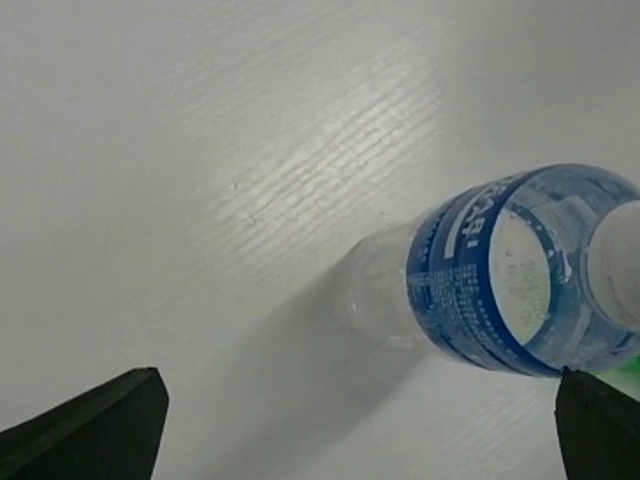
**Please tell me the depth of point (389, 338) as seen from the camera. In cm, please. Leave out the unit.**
32.8

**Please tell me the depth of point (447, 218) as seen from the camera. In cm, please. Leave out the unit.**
22.1

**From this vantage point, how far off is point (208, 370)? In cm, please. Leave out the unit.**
31.8

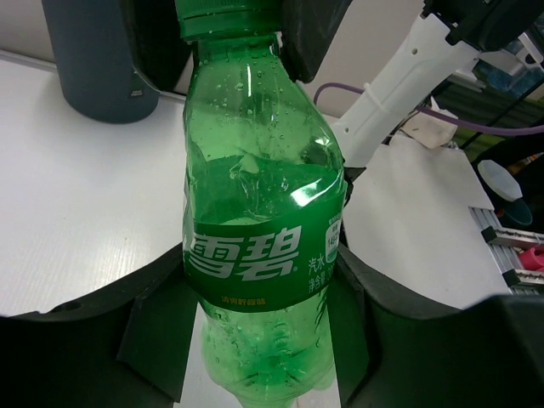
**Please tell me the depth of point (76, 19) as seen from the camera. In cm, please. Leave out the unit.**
42.4

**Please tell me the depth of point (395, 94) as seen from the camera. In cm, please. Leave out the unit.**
39.4

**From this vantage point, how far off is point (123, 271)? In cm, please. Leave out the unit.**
43.3

